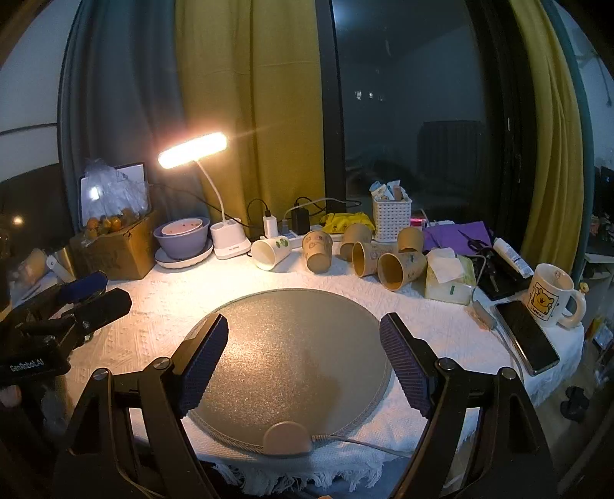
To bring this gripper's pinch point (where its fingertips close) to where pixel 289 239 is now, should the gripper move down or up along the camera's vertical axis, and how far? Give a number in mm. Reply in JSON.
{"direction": "up", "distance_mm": 66}

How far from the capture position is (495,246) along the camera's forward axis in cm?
40.9

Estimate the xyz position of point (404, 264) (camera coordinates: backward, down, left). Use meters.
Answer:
(-0.391, 0.023, -0.178)

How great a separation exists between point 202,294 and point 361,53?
33.05 inches

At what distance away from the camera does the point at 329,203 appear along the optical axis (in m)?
0.692

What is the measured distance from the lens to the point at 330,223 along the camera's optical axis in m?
0.632

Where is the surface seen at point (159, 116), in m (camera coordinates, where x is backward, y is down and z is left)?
(-0.506, -0.388, 0.417)

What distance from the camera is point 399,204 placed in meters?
0.566

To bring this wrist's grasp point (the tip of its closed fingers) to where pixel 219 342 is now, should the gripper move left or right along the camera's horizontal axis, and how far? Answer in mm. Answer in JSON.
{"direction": "left", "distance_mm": 41}

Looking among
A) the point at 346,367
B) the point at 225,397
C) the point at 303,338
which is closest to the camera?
the point at 225,397

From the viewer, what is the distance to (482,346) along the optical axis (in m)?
0.258

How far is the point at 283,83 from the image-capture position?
1.560 feet

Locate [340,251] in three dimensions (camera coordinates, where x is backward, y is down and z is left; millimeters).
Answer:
(-539, 2, -84)

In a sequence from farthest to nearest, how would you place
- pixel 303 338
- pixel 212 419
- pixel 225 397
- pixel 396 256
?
pixel 396 256, pixel 303 338, pixel 225 397, pixel 212 419

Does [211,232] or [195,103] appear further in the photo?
[211,232]

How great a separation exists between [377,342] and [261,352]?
16.6 cm

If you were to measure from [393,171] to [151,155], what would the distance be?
805 mm

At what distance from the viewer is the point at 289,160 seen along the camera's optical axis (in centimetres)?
59.1

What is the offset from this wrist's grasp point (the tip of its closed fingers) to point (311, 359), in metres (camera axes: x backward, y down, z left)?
(-0.166, 0.109, -0.010)

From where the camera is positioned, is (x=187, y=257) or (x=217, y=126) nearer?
(x=217, y=126)

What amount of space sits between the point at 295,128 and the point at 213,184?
253mm

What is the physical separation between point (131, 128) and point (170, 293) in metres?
0.521

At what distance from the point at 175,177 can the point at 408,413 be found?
2.442 feet

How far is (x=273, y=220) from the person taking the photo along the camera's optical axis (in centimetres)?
61.0

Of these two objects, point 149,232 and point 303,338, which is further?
point 149,232

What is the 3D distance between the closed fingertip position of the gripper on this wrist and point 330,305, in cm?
28.1

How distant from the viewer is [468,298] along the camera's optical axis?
33.7 cm
